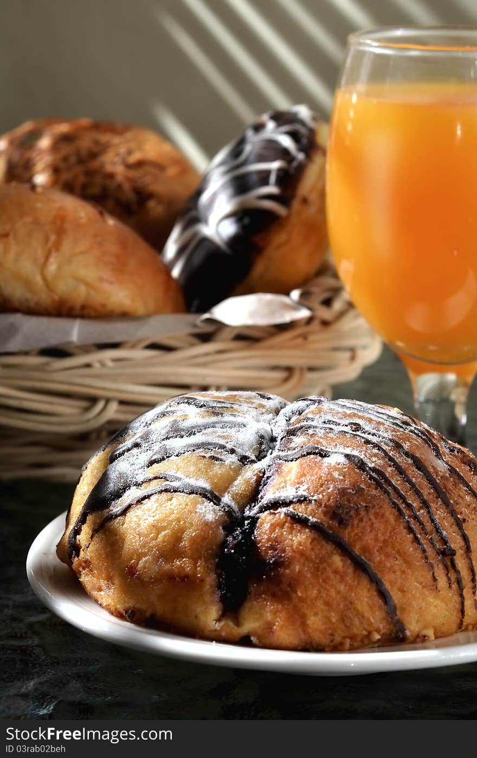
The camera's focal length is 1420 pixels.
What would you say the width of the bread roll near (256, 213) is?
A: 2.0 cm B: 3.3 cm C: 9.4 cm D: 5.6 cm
D
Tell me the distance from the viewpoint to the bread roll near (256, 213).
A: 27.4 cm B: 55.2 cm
B
